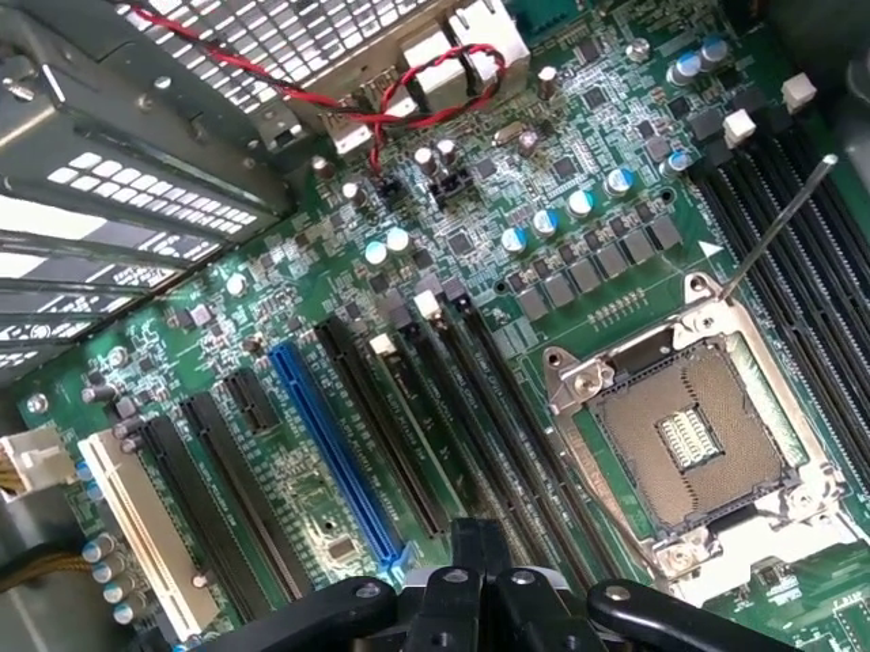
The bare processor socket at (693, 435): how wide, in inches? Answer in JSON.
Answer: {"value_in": 3.1}
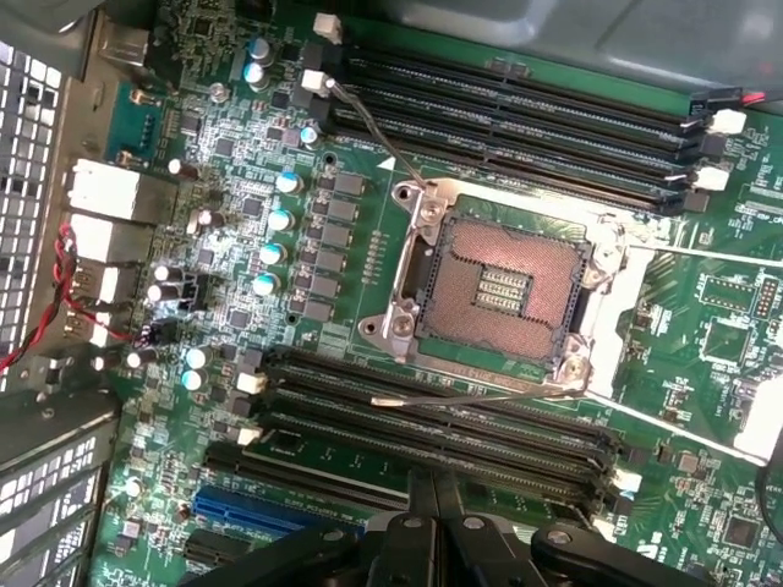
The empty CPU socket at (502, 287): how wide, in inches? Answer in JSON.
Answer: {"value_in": 2.3}
